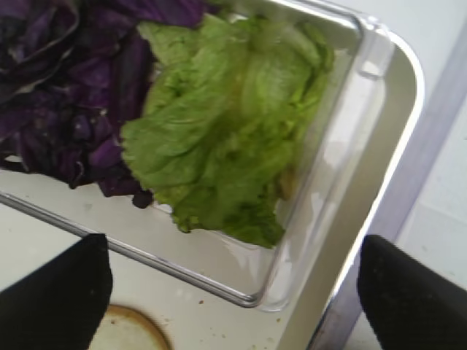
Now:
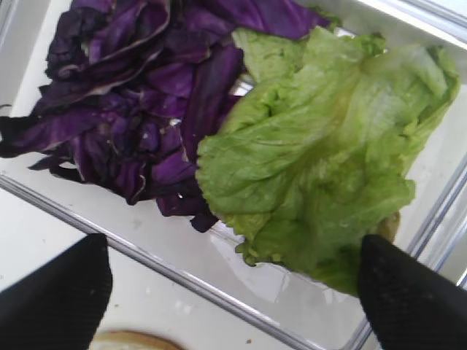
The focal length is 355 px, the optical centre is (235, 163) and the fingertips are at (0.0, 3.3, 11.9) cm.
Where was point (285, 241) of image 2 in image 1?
[201, 205]
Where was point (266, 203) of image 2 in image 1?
[187, 175]
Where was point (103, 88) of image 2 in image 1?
[28, 86]
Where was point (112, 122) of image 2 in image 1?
[45, 117]
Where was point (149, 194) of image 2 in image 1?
[89, 178]
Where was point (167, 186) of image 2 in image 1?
[105, 169]
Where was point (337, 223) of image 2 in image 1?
[234, 184]
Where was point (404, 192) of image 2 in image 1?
[281, 151]
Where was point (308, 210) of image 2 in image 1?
[217, 177]
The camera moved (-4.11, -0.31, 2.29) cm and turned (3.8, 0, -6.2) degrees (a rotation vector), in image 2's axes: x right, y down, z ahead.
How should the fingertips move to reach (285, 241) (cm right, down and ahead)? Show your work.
Same point in image 1: (201, 205)
Lens distortion: small
Corrected for the turn = (201, 205) rotated by (-3.8, 0, 6.2) degrees = (195, 225)
Shift in x = 195 - 285 = -90 px
Pixels from centre = 195 - 235 = -40 px
Depth = (focal length * move right - pixels from centre * move ahead) / shift = (355 * (-4.11) - (-40) * 2.29) / (-90) = (-1459.05 - (-91.6)) / (-90) = -1367.45 / (-90) = 15.2 cm
Right of the camera = (x - centre x) * depth / focal length = (285 - 235) * 15.2 / 355 = 2.1 cm
Down from the camera = (y - centre y) * depth / focal length = (241 - 163) * 15.2 / 355 = 3.3 cm
From the fingertips = (right, down, depth) - fingertips = (2.1, 3.3, 15.2) - (0.0, 3.3, 11.9) = (2.1, 0.0, 3.3) cm
Between the fingers? no
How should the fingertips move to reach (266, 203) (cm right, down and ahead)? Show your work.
Same point in image 1: (187, 175)
Lens distortion: small
Corrected for the turn = (187, 175) rotated by (-3.8, 0, 6.2) degrees = (185, 193)
Shift in x = 185 - 266 = -81 px
Pixels from centre = 185 - 235 = -50 px
Depth = (focal length * move right - pixels from centre * move ahead) / shift = (355 * (-4.11) - (-50) * 2.29) / (-81) = (-1459.05 - (-114.5)) / (-81) = -1344.55 / (-81) = 16.6 cm
Right of the camera = (x - centre x) * depth / focal length = (266 - 235) * 16.6 / 355 = 1.4 cm
Down from the camera = (y - centre y) * depth / focal length = (203 - 163) * 16.6 / 355 = 1.9 cm
From the fingertips = (right, down, depth) - fingertips = (1.4, 1.9, 16.6) - (0.0, 3.3, 11.9) = (1.4, -1.4, 4.7) cm
Between the fingers? no
